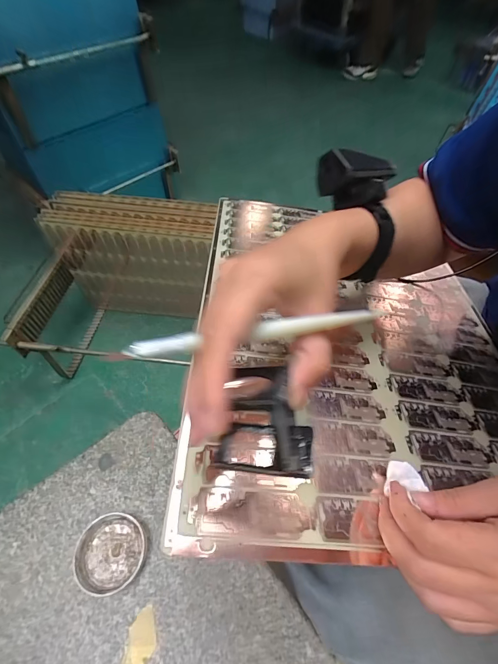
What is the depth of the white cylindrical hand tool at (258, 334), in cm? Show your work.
Opposite edges: (122, 350), (379, 316)
Actual size parallel to the image plane ≈ 13.7 cm
Size in the image = √((379 − 122)² + (350 − 316)²) = 259 px
Focal length ≈ 320 px
Depth = focal length × actual size ÷ size in the image = 320 × 13.7 ÷ 259 = 16.9 cm
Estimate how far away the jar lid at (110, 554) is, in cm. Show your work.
Opposite edges: (110, 513), (110, 595)
Actual size parallel to the image plane ≈ 7.1 cm
Size in the image = 595 − 513 = 82 px
Depth = focal length × actual size ÷ size in the image = 320 × 7.1 ÷ 82 = 27.7 cm
